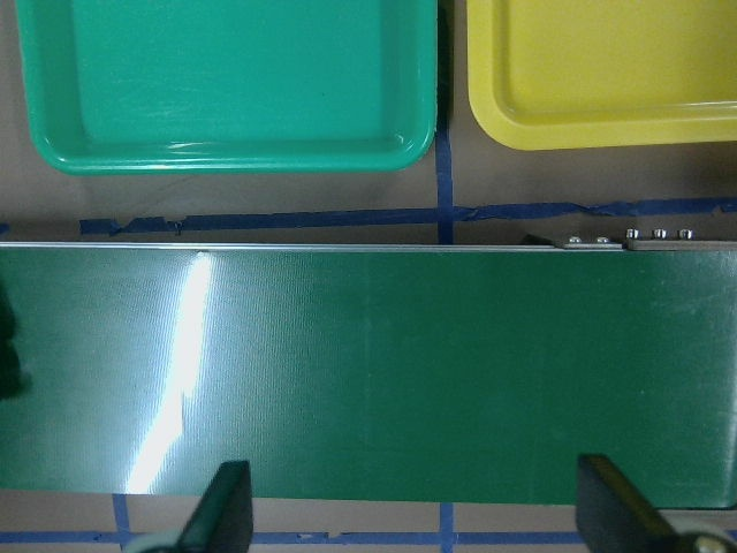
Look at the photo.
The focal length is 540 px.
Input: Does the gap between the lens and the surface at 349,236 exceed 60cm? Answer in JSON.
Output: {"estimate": false}
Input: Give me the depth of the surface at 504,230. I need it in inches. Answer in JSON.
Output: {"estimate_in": 13.9}
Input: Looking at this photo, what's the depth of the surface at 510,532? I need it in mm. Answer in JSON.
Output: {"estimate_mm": 396}
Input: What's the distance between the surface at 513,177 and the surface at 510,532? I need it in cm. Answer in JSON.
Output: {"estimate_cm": 25.8}
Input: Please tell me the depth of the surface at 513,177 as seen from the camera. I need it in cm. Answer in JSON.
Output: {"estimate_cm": 34.7}
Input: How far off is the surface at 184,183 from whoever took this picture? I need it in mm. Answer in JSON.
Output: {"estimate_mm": 358}
